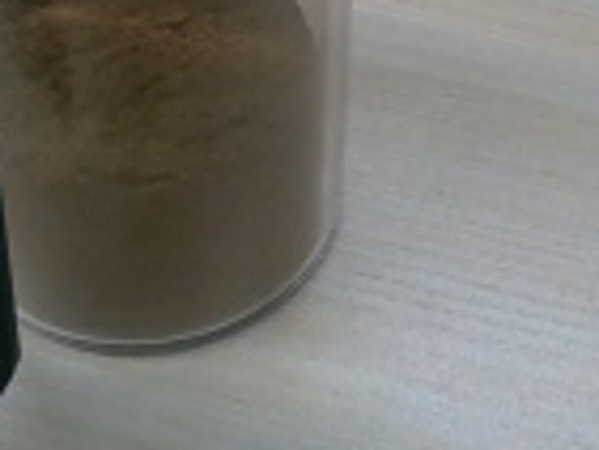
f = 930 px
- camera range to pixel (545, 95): 23 centimetres
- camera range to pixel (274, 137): 15 centimetres
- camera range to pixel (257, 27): 13 centimetres
